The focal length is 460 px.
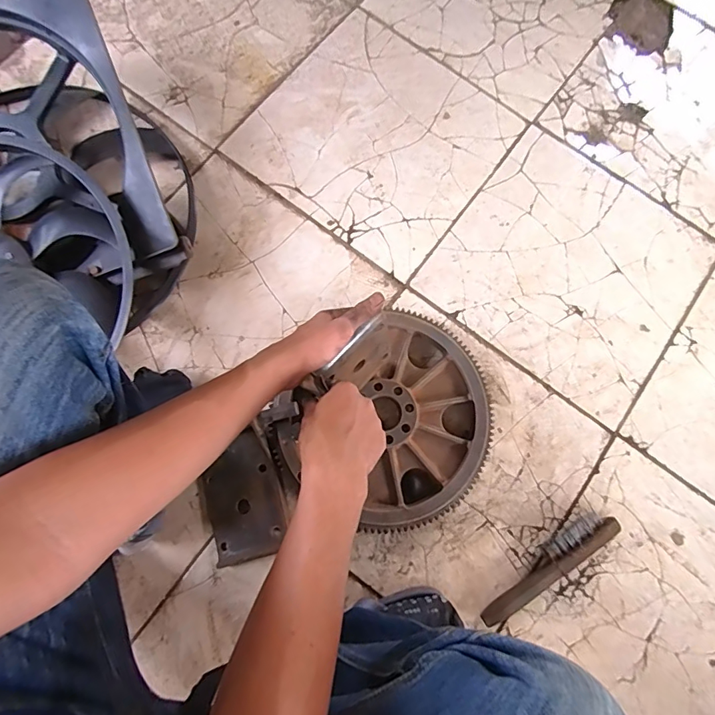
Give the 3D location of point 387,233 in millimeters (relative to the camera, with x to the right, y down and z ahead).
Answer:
(50, -210, 778)

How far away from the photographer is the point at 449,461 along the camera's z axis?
26.03 inches

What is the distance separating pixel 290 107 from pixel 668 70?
0.717 metres

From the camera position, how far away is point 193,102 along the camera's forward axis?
2.672 feet

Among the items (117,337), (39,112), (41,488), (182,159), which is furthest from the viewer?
(182,159)

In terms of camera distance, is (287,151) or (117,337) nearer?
(117,337)

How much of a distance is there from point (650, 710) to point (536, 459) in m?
0.363

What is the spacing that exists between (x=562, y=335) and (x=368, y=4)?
72.2 cm

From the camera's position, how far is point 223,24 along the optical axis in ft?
2.777

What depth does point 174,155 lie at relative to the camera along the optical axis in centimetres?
78.4

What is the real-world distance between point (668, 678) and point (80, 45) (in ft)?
3.976

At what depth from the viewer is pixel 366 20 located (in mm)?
869

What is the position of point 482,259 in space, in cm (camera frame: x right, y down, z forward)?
(21.1, -16.5, 77.4)

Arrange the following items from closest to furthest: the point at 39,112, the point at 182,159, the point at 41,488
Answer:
1. the point at 41,488
2. the point at 39,112
3. the point at 182,159

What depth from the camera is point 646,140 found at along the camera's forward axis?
838mm

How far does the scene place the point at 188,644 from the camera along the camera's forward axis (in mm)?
619

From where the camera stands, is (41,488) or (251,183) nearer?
(41,488)

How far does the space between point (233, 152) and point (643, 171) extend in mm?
727

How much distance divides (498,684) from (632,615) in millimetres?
539

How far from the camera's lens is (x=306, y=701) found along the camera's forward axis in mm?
279

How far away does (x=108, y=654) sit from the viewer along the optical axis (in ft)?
1.162

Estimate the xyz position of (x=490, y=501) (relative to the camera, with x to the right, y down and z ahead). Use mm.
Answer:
(199, 215, 688)

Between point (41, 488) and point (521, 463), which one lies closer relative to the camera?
point (41, 488)
